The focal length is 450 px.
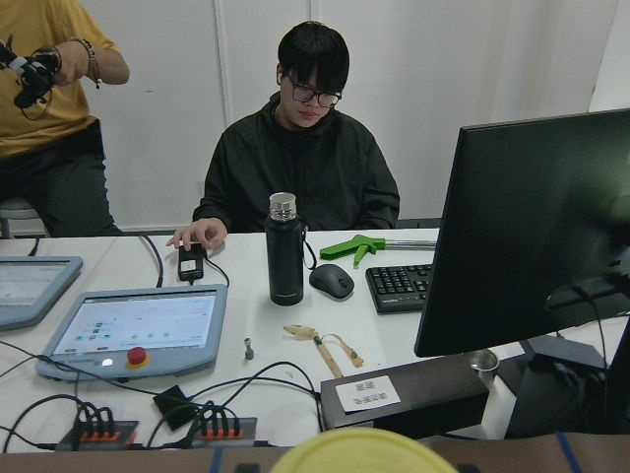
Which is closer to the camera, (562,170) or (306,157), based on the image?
(562,170)

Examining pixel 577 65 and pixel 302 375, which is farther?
pixel 577 65

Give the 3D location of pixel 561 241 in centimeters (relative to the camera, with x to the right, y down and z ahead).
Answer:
(30.2, 0.9, 56.0)

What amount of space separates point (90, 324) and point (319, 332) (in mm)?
395

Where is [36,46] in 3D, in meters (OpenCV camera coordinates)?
(-0.751, -0.506, 1.218)

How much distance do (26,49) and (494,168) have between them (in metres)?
1.284

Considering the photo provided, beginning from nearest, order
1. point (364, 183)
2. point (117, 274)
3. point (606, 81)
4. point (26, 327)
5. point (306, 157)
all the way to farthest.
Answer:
point (26, 327) → point (117, 274) → point (306, 157) → point (364, 183) → point (606, 81)

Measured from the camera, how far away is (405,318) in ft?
2.851

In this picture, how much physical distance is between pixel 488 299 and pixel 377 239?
0.536 m

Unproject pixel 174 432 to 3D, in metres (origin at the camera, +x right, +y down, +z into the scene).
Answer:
(-0.194, 0.271, 0.625)

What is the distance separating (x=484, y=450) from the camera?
0.515 m

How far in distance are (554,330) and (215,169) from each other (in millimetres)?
915

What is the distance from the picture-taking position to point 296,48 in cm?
107.9

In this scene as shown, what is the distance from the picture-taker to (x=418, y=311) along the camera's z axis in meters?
0.892

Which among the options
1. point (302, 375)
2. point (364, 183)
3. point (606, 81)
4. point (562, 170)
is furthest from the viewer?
point (606, 81)

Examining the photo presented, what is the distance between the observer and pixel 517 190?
1.620 feet

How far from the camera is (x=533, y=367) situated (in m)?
0.708

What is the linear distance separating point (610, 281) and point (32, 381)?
86.5 centimetres

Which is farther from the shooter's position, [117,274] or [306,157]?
[306,157]

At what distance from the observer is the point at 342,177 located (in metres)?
1.295

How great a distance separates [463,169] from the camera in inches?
18.10

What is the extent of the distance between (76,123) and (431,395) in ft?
4.157

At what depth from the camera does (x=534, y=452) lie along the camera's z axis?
51.4 centimetres
